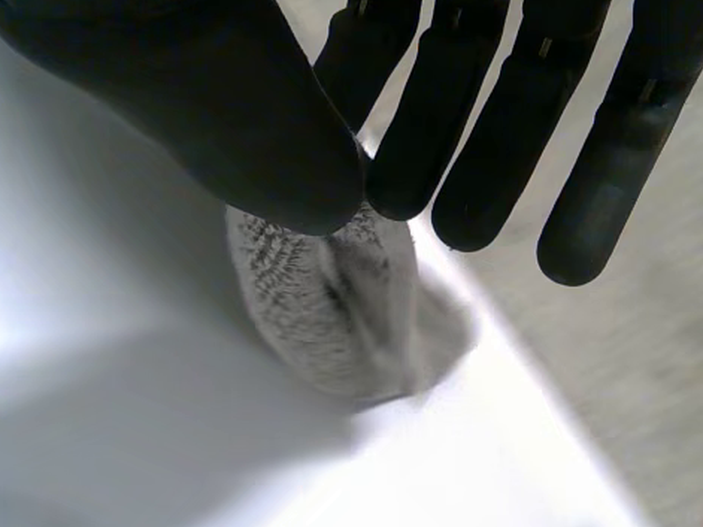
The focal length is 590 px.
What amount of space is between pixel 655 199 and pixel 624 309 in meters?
0.112

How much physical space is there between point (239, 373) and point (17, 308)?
99 millimetres

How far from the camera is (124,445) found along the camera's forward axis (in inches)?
8.68

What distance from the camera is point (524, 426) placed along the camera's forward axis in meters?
0.497

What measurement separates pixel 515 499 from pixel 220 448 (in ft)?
0.806

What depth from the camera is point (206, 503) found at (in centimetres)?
23.0

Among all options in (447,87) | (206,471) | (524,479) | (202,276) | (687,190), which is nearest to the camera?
(447,87)

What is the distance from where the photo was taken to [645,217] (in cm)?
55.0

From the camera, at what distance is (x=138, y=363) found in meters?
0.247

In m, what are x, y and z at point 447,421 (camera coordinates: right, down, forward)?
(0.066, 0.109, 0.400)

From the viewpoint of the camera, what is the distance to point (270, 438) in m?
0.273

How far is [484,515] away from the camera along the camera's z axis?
362 mm

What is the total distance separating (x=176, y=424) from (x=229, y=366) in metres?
0.045

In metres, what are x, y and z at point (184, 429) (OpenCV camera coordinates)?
(-0.068, 0.067, 0.244)

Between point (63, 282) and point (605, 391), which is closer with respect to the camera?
point (63, 282)

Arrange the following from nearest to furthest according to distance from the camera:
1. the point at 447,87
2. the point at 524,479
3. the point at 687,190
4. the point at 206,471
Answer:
the point at 447,87
the point at 206,471
the point at 524,479
the point at 687,190

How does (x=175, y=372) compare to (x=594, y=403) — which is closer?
(x=175, y=372)

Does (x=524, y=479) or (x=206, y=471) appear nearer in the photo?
(x=206, y=471)

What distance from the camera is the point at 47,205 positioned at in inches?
10.34

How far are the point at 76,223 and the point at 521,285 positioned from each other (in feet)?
1.514

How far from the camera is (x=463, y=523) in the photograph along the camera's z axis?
34.2 centimetres

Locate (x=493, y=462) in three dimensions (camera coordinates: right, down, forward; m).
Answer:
(0.102, 0.142, 0.414)

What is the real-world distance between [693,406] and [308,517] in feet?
1.497
